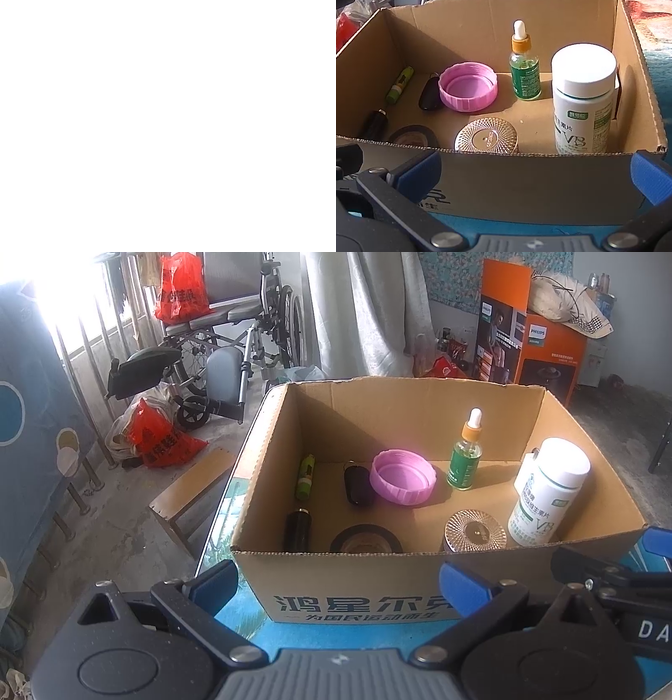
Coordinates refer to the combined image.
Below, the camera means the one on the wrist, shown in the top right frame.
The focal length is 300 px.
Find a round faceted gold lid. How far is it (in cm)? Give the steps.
Location: (487, 135)
Edge pixels: (457, 133), (517, 136)
Span in pixels = sqrt((517 - 457)^2 + (136 - 133)^2) = 60 px
True span ≈ 5.7 cm
Distance from the camera = focal length * true span / span in pixels = 300 * 5.7 / 60 = 28.5 cm
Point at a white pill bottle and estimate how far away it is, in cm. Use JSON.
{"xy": [582, 97], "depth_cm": 22.6}
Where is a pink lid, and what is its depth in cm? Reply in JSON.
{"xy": [468, 86], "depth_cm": 38.4}
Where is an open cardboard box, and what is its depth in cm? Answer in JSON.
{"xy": [531, 181], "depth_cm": 18.4}
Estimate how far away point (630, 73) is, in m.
0.26
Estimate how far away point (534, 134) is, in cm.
32.4
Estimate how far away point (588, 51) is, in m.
0.24
